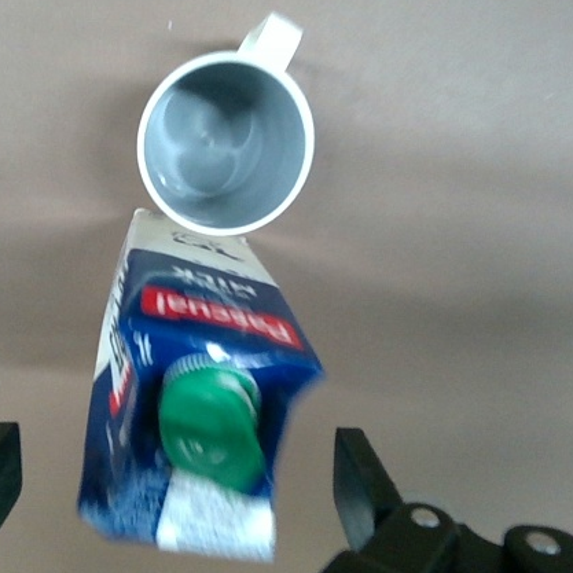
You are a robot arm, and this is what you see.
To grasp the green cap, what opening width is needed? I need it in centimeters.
about 2.8 centimetres
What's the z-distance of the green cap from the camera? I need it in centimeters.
about 15.0 centimetres
